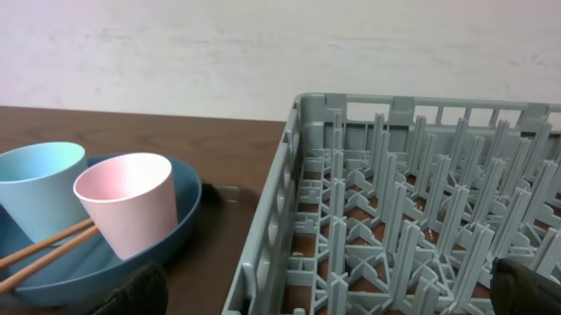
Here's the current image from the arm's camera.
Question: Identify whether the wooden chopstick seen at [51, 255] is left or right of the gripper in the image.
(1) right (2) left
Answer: 2

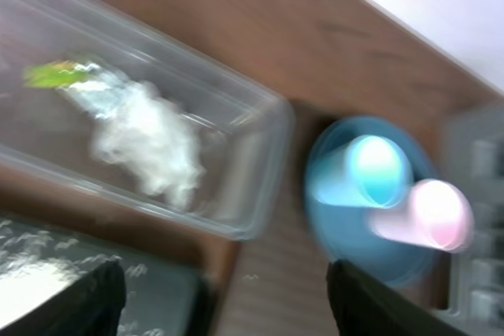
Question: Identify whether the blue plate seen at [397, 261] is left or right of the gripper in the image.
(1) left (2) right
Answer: 2

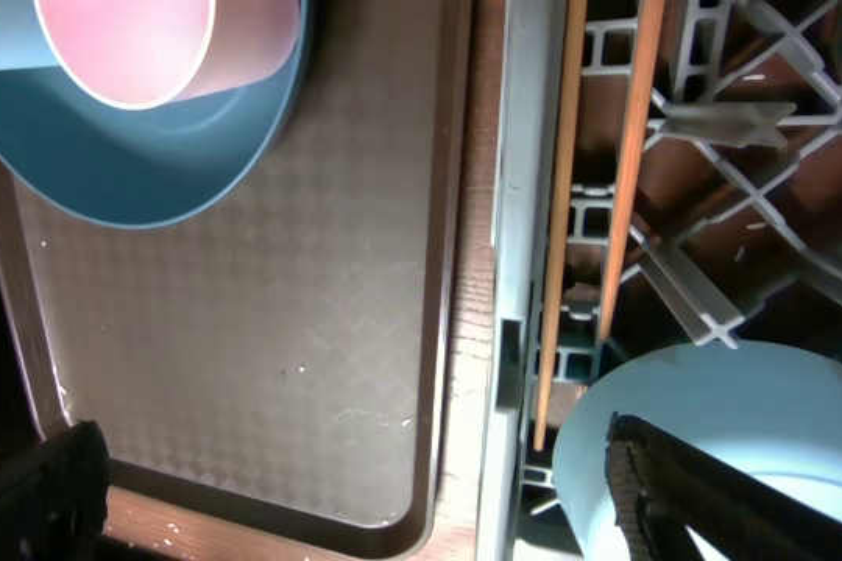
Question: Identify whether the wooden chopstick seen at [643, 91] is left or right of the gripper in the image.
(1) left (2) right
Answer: 2

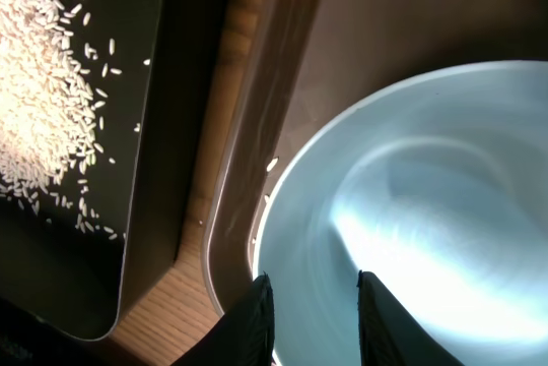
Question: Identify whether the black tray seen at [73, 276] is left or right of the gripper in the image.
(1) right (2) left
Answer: 2

